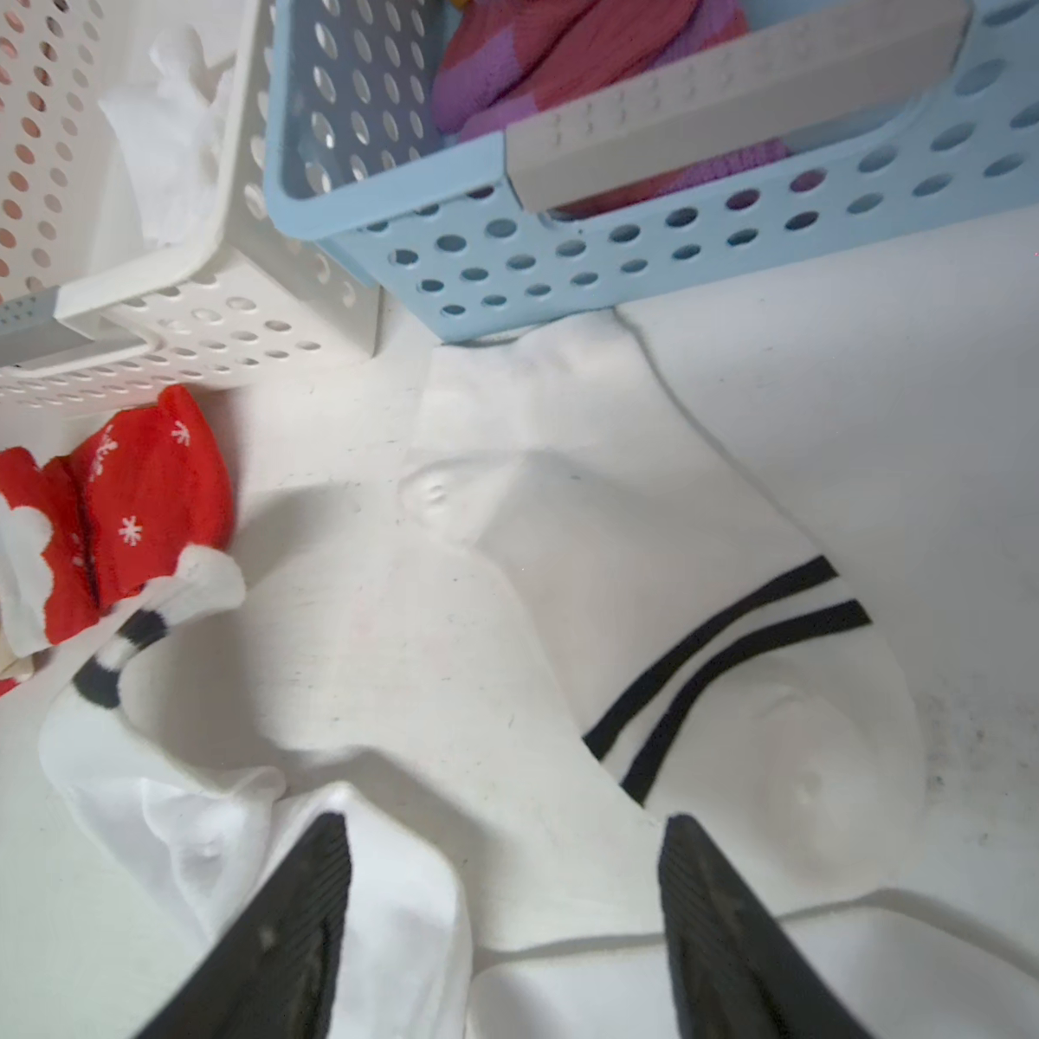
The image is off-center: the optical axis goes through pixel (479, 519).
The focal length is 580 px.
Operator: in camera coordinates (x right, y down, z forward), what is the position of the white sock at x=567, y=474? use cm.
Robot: (2.3, -1.2, 18.6)
